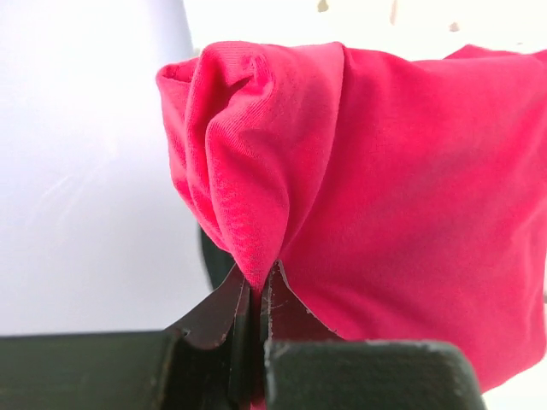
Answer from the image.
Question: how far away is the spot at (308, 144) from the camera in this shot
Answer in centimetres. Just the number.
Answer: 12.5

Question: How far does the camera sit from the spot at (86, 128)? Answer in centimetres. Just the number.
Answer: 38.9

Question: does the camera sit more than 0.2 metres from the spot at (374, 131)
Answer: no

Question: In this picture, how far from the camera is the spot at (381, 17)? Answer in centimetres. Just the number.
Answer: 27.0

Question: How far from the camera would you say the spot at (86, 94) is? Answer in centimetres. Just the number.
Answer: 39.1

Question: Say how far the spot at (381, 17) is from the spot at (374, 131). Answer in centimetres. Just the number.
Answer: 17.9

